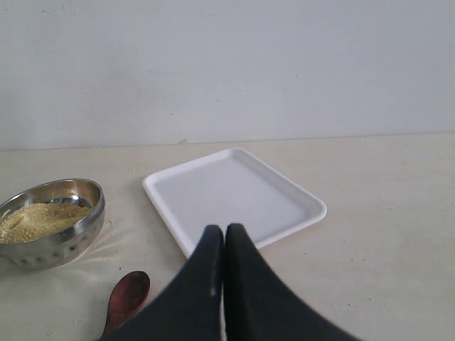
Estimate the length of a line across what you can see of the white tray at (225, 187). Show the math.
Actual size ≈ 19.8 cm
Edges: (166, 224), (292, 182)
Size in pixels = √((292 − 166)² + (224 − 182)²) = 133 px
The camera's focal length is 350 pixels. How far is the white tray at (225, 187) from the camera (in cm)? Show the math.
Depth = focal length × actual size / size in pixels = 350 × 19.8 / 133 = 52.1 cm
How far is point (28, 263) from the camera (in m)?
0.408
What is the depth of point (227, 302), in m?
0.099
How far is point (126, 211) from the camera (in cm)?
52.5
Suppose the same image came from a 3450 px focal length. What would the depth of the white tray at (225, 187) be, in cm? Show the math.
Depth = focal length × actual size / size in pixels = 3450 × 19.8 / 133 = 513.6 cm
